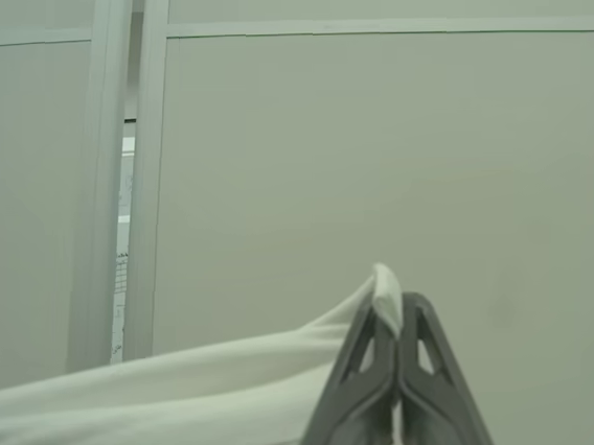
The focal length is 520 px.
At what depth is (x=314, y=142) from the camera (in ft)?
1.811

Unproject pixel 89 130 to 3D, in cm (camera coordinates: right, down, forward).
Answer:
(-21.5, -9.6, 58.9)

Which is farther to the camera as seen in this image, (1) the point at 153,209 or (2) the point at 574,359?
(1) the point at 153,209

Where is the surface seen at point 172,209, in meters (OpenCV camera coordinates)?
(-0.125, -0.012, 0.554)

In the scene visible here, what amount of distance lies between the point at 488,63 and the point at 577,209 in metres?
0.185

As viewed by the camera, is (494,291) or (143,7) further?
(143,7)

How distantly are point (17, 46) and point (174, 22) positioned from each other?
177 mm

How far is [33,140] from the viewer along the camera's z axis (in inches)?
23.51

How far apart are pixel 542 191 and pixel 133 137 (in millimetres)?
439

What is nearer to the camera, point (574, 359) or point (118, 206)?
point (574, 359)

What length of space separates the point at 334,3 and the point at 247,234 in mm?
278

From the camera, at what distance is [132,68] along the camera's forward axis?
2.043 feet

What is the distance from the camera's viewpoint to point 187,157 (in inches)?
22.38

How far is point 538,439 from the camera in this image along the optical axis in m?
0.442

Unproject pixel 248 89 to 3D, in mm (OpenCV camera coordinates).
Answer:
(-49, -142, 579)

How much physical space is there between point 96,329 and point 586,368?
0.477 m

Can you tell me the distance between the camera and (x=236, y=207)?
1.790 ft

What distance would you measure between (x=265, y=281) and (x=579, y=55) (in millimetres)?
416

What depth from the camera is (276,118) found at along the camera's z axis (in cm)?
56.5

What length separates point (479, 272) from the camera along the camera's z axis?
1.609ft

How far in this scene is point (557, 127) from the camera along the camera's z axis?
1.697 ft
